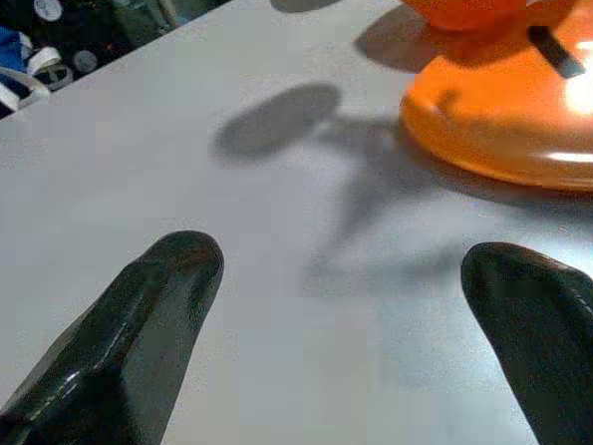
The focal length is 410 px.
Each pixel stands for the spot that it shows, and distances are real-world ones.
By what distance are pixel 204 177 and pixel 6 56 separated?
0.598 meters

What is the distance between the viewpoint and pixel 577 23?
0.310m

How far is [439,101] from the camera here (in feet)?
0.966

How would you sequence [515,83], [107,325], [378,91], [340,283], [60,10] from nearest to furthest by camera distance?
[107,325]
[340,283]
[515,83]
[378,91]
[60,10]

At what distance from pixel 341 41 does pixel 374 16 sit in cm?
6.0

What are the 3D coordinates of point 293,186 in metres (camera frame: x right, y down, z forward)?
(-0.002, -0.026, 0.293)

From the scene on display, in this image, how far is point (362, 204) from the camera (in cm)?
26.0

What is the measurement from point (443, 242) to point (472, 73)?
0.167 m

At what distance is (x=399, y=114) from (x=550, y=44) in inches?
5.18

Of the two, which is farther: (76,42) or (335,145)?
(76,42)

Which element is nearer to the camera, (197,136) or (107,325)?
(107,325)

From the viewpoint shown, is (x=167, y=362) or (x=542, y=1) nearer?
(x=167, y=362)

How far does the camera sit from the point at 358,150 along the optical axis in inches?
11.81

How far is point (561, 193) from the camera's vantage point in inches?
8.66

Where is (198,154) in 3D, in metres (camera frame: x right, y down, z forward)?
(-0.087, -0.061, 0.360)

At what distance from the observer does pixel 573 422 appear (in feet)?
0.212

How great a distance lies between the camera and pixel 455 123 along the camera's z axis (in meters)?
0.275

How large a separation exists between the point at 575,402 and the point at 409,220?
18.0cm

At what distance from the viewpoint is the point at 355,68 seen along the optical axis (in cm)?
39.1

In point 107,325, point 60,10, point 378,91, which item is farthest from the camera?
point 60,10

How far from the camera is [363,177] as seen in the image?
10.94 inches

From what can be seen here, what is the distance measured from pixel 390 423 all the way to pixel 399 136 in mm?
202

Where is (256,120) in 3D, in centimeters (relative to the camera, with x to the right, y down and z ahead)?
(-3.7, -9.5, 37.4)
